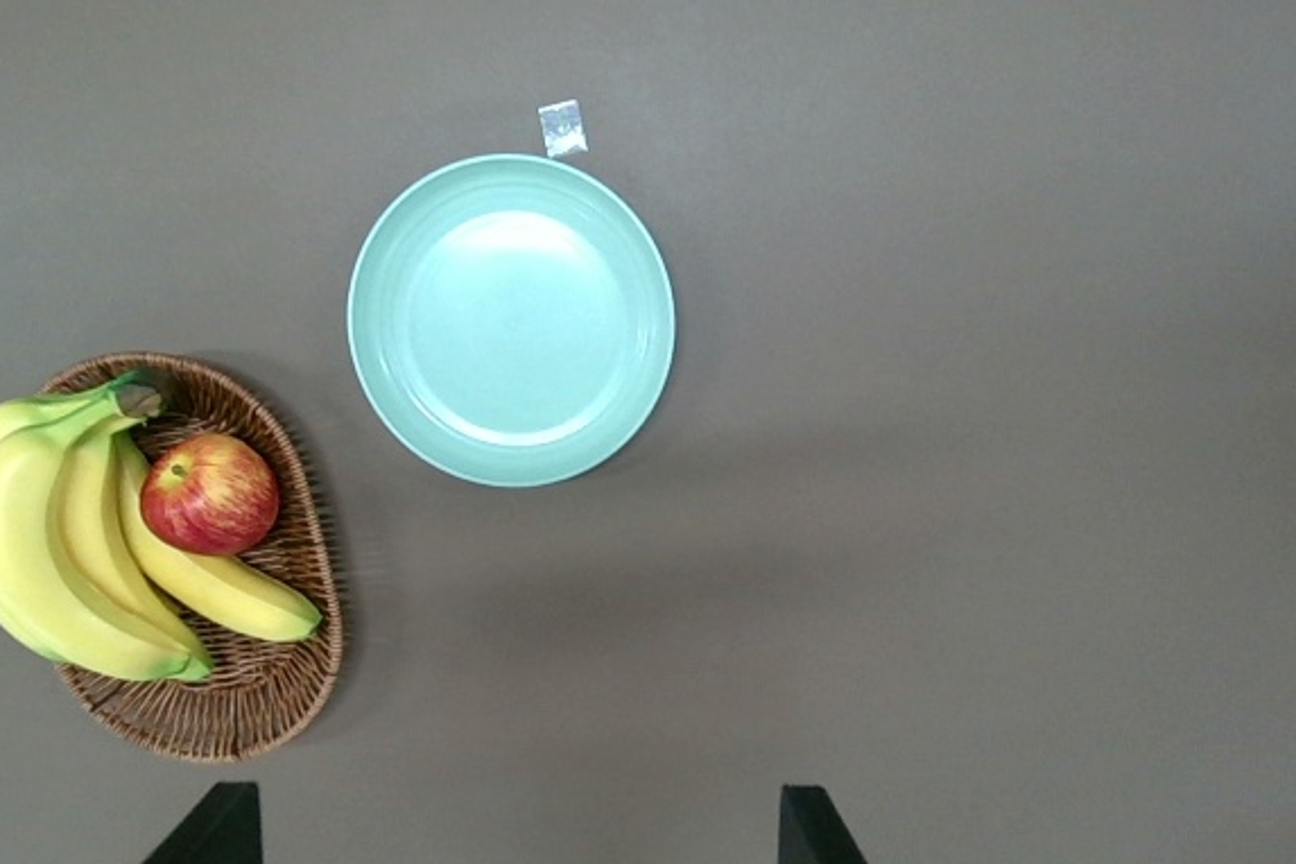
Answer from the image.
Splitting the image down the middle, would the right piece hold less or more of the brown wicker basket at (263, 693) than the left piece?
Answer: less
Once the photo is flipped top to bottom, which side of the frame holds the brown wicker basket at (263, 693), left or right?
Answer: left
